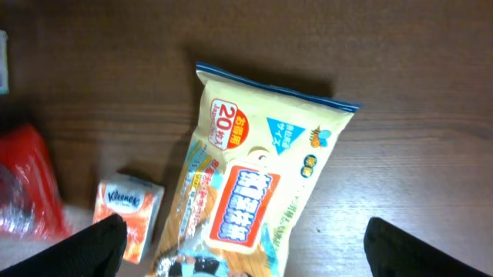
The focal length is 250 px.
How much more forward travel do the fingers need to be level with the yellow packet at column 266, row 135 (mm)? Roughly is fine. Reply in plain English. Estimated 107 mm.
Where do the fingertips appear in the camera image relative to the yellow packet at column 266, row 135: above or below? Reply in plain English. The fingertips appear below the yellow packet at column 266, row 135 in the camera image.
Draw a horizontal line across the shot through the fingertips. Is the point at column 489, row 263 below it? Yes.
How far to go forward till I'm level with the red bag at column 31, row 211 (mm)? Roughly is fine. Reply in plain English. 99 mm ahead.
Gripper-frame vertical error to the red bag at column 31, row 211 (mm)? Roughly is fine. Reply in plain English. It's 80 mm down.
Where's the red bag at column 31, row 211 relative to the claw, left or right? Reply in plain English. The red bag at column 31, row 211? left.
